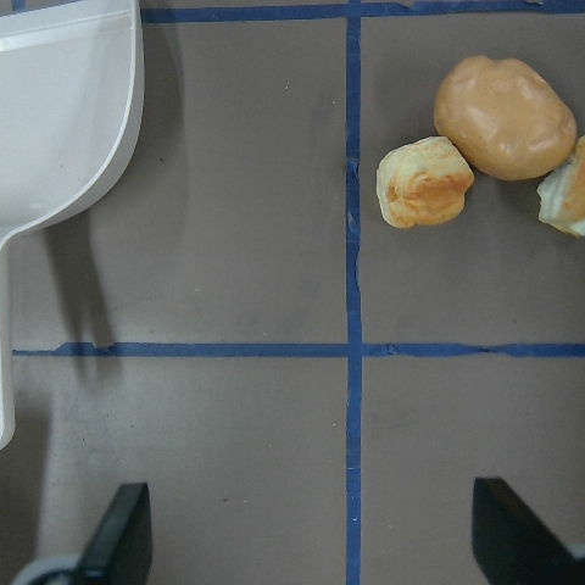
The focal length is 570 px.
### what in-plane offset gets the end effector aligned with the cream dustpan in the wrist cam view
Answer in inches. No need to be exact. Answer in a sentence.
Move 8 inches left and 6 inches up to align with the cream dustpan.

### If we only count the gripper's forward direction, how far is the cream dustpan from the fingertips in inches? No need to be exact. Tell me briefly.
Estimated 11 inches.

